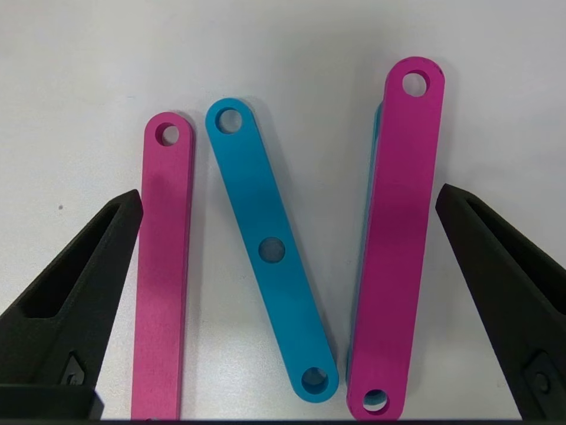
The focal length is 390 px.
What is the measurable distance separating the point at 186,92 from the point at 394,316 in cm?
11.3

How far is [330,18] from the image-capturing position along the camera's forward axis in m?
0.149

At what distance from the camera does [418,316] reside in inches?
5.75

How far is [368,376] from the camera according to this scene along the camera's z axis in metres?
0.134

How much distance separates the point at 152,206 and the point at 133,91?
0.155 feet

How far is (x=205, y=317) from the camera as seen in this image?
147 mm

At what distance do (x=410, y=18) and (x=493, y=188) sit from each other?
0.071m

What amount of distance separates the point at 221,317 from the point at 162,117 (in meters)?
0.079

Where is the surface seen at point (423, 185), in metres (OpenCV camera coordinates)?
(0.048, -0.009, 0.136)

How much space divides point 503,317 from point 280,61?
0.371ft

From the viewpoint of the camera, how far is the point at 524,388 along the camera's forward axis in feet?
0.287

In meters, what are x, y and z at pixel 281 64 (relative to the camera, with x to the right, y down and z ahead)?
(-0.001, -0.057, 0.149)

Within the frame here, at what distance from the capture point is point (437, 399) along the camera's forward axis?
0.145m

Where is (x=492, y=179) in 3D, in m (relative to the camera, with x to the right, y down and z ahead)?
(0.078, -0.012, 0.148)

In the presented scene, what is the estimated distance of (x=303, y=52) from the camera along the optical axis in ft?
0.488

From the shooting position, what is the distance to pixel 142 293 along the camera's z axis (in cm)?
14.1

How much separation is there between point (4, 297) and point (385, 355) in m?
0.150

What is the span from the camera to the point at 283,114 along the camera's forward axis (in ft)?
0.487
